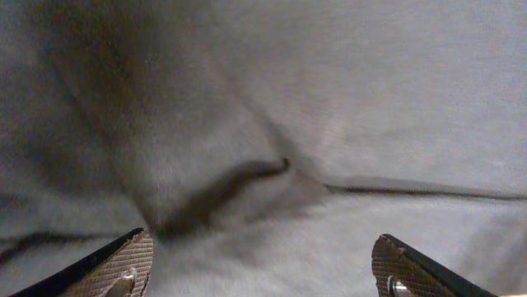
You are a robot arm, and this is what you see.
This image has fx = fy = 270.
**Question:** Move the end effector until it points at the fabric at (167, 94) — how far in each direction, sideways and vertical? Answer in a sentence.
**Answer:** Adjust 38 mm left and 45 mm up.

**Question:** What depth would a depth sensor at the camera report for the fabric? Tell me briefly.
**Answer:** About 106 mm.

